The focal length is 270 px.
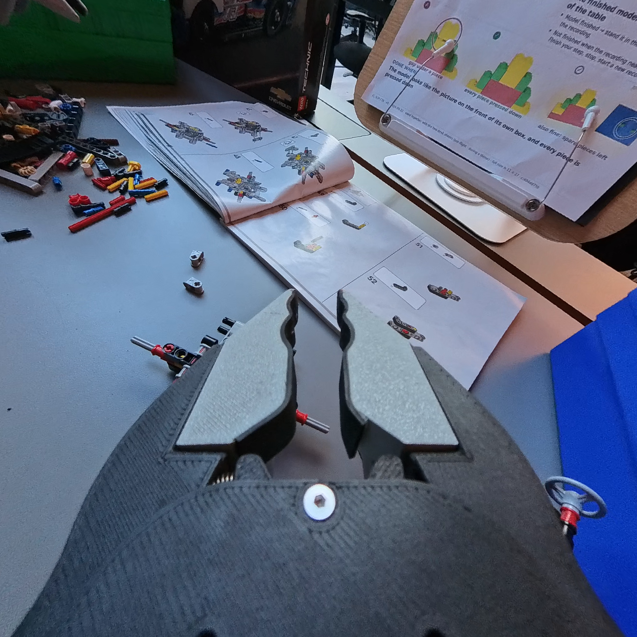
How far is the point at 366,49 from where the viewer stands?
193.5 centimetres

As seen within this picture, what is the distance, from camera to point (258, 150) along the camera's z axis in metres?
0.35

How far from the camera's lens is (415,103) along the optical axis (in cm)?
31.3

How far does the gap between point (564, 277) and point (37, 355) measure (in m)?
0.53

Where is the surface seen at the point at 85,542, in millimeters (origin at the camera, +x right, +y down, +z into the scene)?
(-41, 40, 47)

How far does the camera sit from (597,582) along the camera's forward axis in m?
0.14

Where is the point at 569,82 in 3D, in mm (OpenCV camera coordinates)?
(239, -224, 254)

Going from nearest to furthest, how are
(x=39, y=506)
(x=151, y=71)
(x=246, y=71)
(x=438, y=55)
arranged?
(x=39, y=506)
(x=438, y=55)
(x=151, y=71)
(x=246, y=71)

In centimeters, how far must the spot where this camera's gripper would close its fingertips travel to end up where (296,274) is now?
9.7

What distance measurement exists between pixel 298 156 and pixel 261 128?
0.355 feet

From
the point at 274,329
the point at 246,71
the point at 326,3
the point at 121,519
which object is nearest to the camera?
the point at 121,519

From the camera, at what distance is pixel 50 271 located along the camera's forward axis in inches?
7.91

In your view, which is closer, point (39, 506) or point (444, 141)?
point (39, 506)

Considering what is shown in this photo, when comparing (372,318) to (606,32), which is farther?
(606,32)

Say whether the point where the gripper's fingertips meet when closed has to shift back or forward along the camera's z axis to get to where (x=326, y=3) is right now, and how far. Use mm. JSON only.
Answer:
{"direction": "forward", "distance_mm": 220}

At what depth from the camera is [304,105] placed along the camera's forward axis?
453 millimetres

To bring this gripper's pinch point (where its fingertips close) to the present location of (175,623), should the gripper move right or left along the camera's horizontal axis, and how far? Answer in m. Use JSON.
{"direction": "left", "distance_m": 0.019}

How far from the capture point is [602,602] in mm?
138

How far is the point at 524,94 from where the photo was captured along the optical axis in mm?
270

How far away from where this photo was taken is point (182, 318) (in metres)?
0.20

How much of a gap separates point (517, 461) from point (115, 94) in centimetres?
57.5

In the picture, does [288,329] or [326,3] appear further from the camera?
[326,3]

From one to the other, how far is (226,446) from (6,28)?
55.6 cm

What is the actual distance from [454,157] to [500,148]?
0.04 m

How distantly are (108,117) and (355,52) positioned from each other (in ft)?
7.45

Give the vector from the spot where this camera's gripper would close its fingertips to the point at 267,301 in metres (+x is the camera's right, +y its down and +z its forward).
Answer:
(-0.043, 0.000, 0.074)

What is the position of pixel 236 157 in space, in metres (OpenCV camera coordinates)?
(-0.101, -0.199, 0.331)
